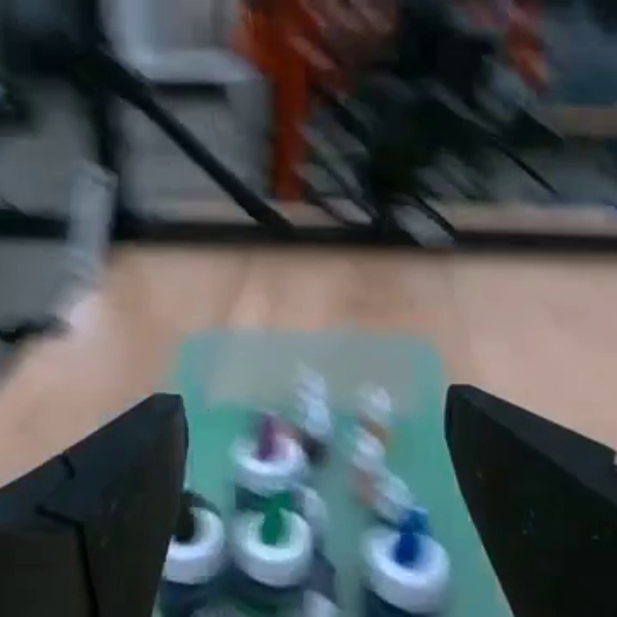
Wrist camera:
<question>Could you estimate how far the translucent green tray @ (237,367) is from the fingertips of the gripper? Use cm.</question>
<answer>35.6 cm</answer>
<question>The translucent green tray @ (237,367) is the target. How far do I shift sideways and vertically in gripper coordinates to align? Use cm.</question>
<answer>left: 3.5 cm, then down: 15.1 cm</answer>
